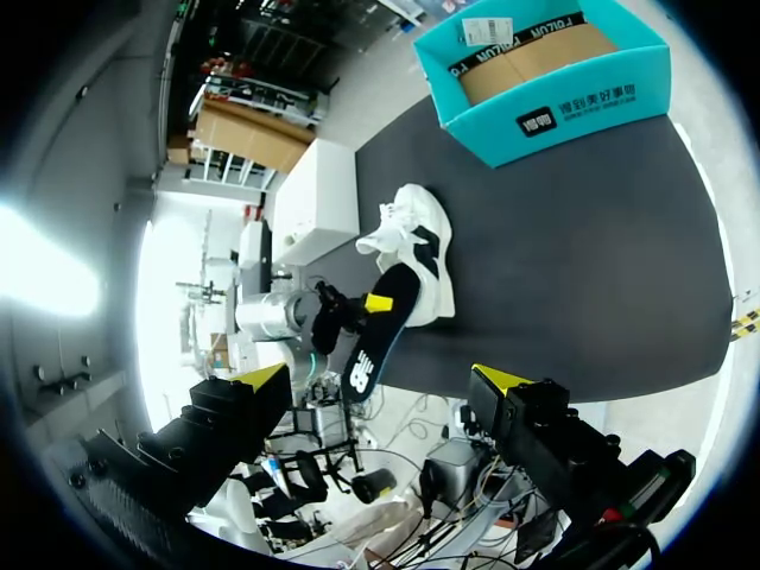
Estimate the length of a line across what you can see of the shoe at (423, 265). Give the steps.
Real span ≈ 25.2 cm
Endpoints: (384, 205), (454, 312)
Span in pixels = √((454 - 384)² + (312 - 205)²) = 128 px
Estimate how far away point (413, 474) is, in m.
1.406
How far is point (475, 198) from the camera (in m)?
0.427
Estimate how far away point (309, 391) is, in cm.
229.4
